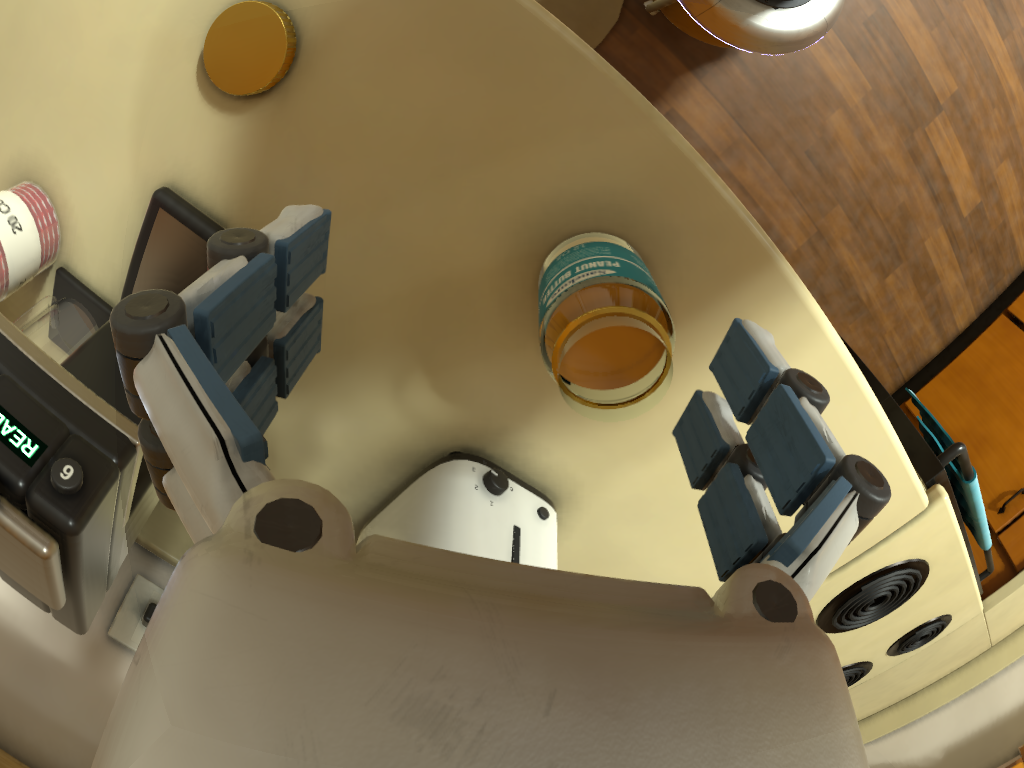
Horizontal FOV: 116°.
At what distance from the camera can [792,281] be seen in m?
0.35

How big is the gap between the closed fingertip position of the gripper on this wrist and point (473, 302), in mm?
235

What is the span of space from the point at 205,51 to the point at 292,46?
0.216 ft

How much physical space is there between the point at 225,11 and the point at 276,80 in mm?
66

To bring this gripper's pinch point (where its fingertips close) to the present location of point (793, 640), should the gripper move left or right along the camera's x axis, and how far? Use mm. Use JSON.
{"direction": "right", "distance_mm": 32}

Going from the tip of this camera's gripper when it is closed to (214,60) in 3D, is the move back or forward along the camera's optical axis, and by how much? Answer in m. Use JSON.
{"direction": "forward", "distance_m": 0.104}

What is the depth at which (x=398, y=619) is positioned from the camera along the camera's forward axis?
43 millimetres

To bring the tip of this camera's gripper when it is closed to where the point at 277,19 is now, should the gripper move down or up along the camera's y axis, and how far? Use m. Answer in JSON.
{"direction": "up", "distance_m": 0.218}

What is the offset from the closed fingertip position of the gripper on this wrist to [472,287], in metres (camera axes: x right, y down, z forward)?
(-0.032, -0.056, 0.221)

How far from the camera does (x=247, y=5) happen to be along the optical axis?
0.23 m

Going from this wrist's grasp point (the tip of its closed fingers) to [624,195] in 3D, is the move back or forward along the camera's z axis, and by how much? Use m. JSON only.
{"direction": "forward", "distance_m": 0.176}

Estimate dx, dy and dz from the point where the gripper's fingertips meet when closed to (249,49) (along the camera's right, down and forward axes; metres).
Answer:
(-0.176, -0.205, 0.102)

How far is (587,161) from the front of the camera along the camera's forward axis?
1.021 feet

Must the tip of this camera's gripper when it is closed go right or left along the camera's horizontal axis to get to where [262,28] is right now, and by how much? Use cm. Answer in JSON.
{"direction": "left", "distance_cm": 16.5}

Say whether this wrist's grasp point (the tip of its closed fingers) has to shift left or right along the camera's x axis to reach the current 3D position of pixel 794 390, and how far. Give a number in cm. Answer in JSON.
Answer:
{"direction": "right", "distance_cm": 6.8}

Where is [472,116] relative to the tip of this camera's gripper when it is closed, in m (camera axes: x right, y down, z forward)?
(-0.029, -0.158, 0.148)

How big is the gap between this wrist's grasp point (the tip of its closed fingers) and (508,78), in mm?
222

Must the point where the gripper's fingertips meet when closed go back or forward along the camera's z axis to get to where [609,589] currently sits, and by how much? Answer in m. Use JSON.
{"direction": "back", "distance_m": 0.090}

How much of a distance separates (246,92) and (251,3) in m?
0.06

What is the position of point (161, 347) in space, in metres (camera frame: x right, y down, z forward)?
(-0.056, -0.006, 0.068)
